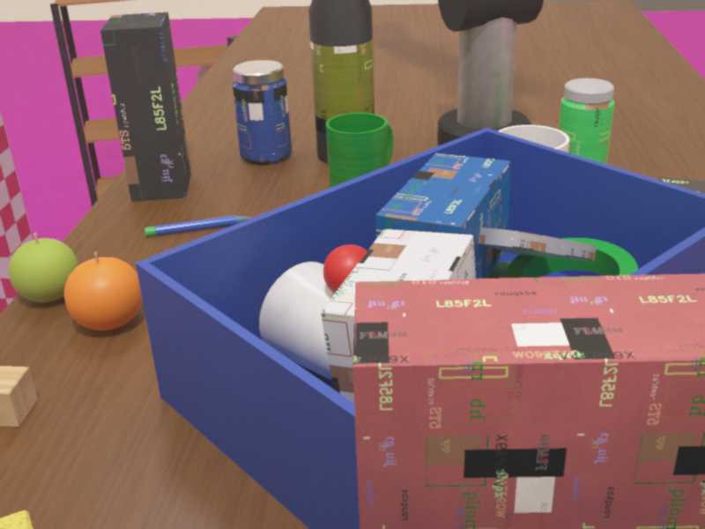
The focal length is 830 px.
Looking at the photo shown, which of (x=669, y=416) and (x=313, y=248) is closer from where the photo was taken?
(x=669, y=416)

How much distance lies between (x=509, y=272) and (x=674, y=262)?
5.77 inches

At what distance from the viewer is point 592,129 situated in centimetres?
95.7

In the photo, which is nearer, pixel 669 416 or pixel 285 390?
pixel 669 416

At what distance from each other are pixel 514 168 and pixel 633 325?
48.2 centimetres

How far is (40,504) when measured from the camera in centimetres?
55.4

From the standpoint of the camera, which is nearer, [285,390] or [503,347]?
[503,347]

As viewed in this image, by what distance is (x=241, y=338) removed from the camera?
0.505 metres

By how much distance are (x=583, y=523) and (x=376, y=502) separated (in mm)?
86

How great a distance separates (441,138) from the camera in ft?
3.514

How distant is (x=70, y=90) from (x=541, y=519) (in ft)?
6.838

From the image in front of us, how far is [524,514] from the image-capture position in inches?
13.48

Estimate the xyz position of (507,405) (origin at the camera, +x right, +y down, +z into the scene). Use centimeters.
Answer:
(5.9, 5.3, 31.5)

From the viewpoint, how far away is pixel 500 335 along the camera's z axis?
0.321 metres

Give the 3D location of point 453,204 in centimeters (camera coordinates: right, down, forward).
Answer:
(7.2, -4.3, 59.2)

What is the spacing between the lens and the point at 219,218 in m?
0.905

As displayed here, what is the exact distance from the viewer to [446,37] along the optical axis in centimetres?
159.2
